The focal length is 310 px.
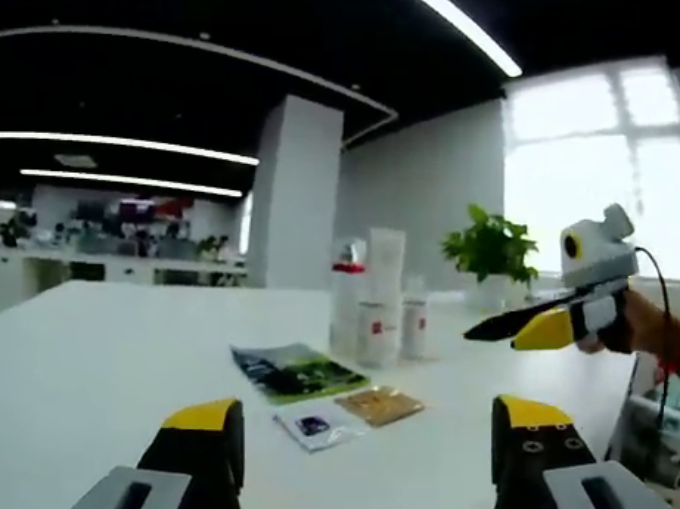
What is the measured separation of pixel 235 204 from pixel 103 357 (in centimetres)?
524.9

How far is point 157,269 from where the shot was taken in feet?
7.130

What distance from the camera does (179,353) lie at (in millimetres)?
352

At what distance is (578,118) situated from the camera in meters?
1.797

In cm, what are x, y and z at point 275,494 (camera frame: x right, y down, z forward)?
(-3.9, 13.5, 13.6)

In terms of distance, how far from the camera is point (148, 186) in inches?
178.28

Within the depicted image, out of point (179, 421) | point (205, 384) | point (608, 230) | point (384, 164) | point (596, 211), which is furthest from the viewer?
point (384, 164)

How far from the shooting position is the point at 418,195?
3.228 m

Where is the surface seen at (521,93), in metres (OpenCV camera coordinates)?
(1.629, -1.490, 2.231)

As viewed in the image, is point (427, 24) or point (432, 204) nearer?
point (427, 24)

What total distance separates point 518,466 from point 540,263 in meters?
2.529

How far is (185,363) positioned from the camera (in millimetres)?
319

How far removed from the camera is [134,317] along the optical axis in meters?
0.482

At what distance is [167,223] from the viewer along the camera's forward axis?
4.509 m

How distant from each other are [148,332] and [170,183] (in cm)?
511.9

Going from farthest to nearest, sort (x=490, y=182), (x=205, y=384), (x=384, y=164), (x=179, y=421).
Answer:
(x=384, y=164) > (x=490, y=182) > (x=205, y=384) > (x=179, y=421)

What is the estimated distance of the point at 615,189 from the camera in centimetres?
157.5

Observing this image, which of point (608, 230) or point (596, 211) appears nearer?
point (608, 230)

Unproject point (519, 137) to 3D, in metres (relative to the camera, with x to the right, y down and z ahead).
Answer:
(1.550, -1.030, 2.264)

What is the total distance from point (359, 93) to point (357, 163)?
1.356 meters

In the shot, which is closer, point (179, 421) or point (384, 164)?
point (179, 421)

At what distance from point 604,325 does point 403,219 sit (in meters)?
3.290

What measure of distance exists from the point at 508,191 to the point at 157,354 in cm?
270.5
